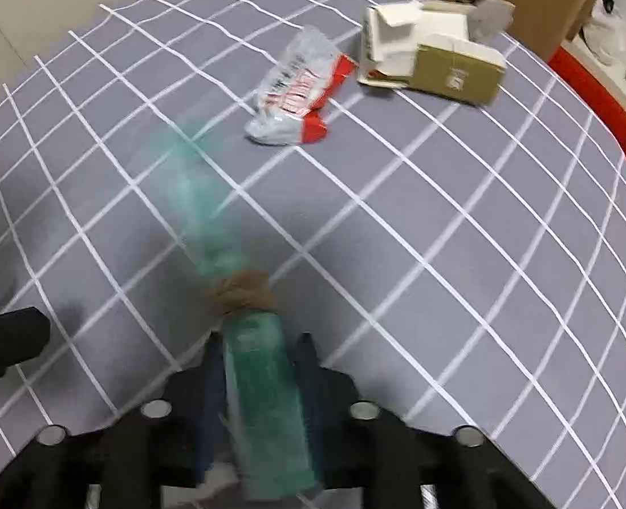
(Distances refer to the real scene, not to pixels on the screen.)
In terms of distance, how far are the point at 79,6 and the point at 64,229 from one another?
398 millimetres

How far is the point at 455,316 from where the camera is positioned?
13.4 cm

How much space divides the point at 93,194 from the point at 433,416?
0.177 metres

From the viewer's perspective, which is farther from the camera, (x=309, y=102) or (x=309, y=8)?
(x=309, y=8)

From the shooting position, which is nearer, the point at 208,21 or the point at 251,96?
the point at 251,96

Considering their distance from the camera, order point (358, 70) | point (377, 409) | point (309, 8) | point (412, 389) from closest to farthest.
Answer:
point (377, 409)
point (412, 389)
point (358, 70)
point (309, 8)

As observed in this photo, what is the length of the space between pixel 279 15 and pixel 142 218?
0.156 meters

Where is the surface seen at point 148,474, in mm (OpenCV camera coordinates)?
(-30, 43, 52)

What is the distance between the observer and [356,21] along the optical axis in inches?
7.41

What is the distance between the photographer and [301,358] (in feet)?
0.336

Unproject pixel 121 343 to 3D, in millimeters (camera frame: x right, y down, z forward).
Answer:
(-75, 36, 122)

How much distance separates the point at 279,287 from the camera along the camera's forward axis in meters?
0.134

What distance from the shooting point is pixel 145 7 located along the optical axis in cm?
19.0

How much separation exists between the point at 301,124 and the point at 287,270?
65mm

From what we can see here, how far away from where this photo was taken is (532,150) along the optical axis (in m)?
0.165

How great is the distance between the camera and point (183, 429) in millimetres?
69

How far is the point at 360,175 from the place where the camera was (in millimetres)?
152

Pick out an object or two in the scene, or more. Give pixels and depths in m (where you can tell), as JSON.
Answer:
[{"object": "long green wrapper", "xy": [253, 361], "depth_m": 0.109}, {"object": "red bench", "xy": [623, 133]}]
